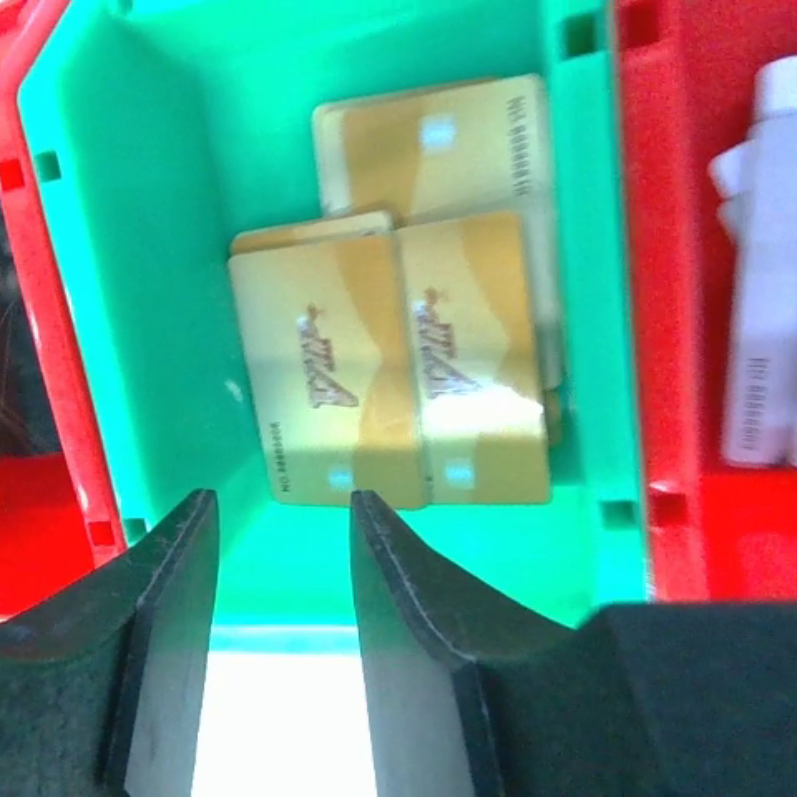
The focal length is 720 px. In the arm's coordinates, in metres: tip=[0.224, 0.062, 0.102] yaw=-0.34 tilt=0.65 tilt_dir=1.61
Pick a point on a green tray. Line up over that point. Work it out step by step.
Green tray: pixel (173, 87)
Spot straight below the gripper: (358, 401)
Offset right in the image ≈ -0.053 m
Offset up in the image ≈ 0.090 m
Image right, in the arm's axes = (cos(yaw), sin(yaw)) = (cos(-0.34), sin(-0.34)) = (0.943, -0.333)
Image up, in the arm's axes = (-sin(yaw), cos(yaw)) = (0.333, 0.943)
Move = offset right * image right + offset up * image up = -0.053 * (0.943, -0.333) + 0.090 * (0.333, 0.943) = (-0.020, 0.103) m
Goal = tip + move = (0.224, 0.062) + (-0.020, 0.103) = (0.204, 0.165) m
Length of the move = sqrt((-0.020)^2 + 0.103^2) = 0.105 m
Already lined up (within 0.02 m)? 0.105 >= 0.02, so no
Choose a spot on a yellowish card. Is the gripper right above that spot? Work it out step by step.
Yellowish card: pixel (321, 311)
Spot straight below the gripper: (358, 401)
Offset right in the image ≈ -0.012 m
Offset up in the image ≈ 0.026 m
Image right, in the arm's axes = (cos(yaw), sin(yaw)) = (cos(-0.34), sin(-0.34)) = (0.943, -0.333)
Image up, in the arm's axes = (-sin(yaw), cos(yaw)) = (0.333, 0.943)
Move = offset right * image right + offset up * image up = -0.012 * (0.943, -0.333) + 0.026 * (0.333, 0.943) = (-0.003, 0.029) m
Goal = tip + move = (0.224, 0.062) + (-0.003, 0.029) = (0.221, 0.091) m
Length of the move = sqrt((-0.003)^2 + 0.029^2) = 0.029 m
Lined up (within 0.02 m)? 0.029 >= 0.02, so no
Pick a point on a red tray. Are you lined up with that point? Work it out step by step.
Red tray: pixel (761, 532)
Spot straight below the gripper: (358, 401)
Offset right in the image ≈ 0.107 m
Offset up in the image ≈ -0.021 m
Image right, in the arm's axes = (cos(yaw), sin(yaw)) = (cos(-0.34), sin(-0.34)) = (0.943, -0.333)
Image up, in the arm's axes = (-sin(yaw), cos(yaw)) = (0.333, 0.943)
Move = offset right * image right + offset up * image up = 0.107 * (0.943, -0.333) + (-0.021) * (0.333, 0.943) = (0.094, -0.055) m
Goal = tip + move = (0.224, 0.062) + (0.094, -0.055) = (0.318, 0.007) m
Length of the move = sqrt(0.094^2 + (-0.055)^2) = 0.109 m
Lined up (within 0.02 m)? 0.109 >= 0.02, so no
